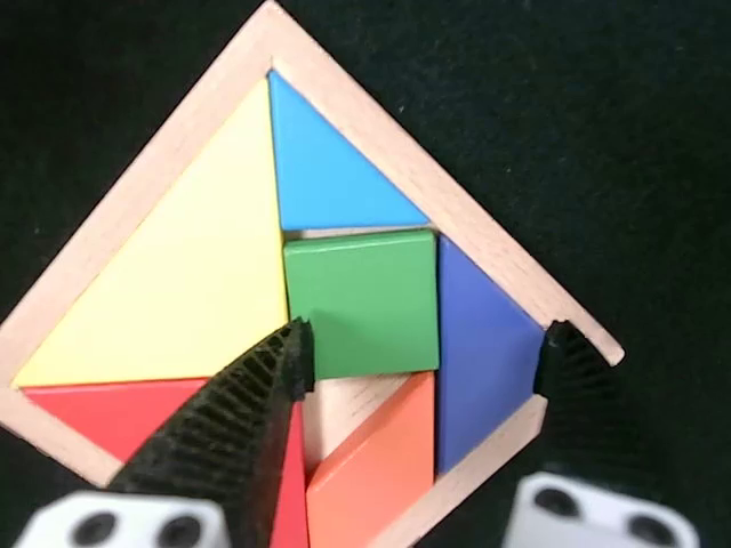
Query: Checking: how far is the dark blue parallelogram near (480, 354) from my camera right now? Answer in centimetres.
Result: about 13.8 centimetres
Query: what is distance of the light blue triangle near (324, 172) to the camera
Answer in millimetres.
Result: about 123 millimetres
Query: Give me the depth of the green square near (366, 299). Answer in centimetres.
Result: about 12.8 centimetres
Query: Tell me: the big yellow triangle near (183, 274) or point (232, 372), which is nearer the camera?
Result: point (232, 372)
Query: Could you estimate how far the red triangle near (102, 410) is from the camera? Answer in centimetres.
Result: about 13.1 centimetres
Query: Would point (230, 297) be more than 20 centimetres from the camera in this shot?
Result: no
